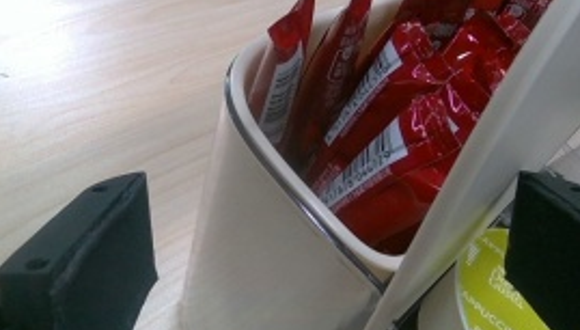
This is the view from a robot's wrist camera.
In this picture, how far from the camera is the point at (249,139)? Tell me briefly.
0.109 m, roughly.
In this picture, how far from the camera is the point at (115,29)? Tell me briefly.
0.331 m, roughly.
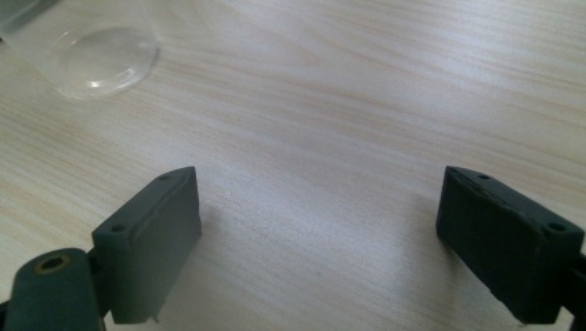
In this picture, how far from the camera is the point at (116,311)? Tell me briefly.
0.065 m, roughly.
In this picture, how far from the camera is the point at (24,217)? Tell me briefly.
0.107 m, roughly.
